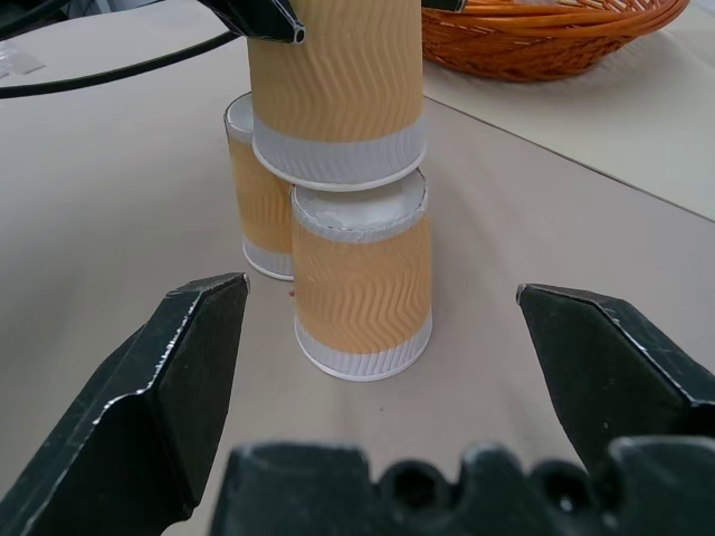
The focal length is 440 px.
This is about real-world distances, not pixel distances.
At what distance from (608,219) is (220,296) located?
264 mm

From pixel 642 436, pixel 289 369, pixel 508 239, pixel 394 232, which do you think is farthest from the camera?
pixel 508 239

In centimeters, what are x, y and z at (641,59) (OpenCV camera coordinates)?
(28.6, -20.5, 43.0)

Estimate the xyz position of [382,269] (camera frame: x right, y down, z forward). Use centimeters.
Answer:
(1.2, 0.1, 17.2)

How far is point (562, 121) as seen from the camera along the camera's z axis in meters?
0.35

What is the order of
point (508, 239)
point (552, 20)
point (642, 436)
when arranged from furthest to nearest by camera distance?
1. point (552, 20)
2. point (508, 239)
3. point (642, 436)

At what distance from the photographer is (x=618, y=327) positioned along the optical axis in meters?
0.07

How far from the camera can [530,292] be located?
10.3cm

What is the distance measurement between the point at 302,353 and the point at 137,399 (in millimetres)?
156

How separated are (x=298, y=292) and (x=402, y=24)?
11.4cm

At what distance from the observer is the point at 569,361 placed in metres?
0.08

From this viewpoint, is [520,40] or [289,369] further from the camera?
[520,40]

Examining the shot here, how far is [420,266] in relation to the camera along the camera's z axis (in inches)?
7.36

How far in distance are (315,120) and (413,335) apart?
0.10 m

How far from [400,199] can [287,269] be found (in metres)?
0.10

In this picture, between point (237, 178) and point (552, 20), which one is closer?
point (237, 178)

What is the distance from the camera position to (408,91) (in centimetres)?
15.2

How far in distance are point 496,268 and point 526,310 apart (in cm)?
14.6

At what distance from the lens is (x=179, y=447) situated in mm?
63

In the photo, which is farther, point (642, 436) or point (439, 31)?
point (439, 31)

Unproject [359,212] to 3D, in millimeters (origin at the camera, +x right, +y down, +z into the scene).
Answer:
(3, -20, 165)

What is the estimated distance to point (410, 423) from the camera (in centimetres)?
18.5

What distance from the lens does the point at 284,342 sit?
0.22m
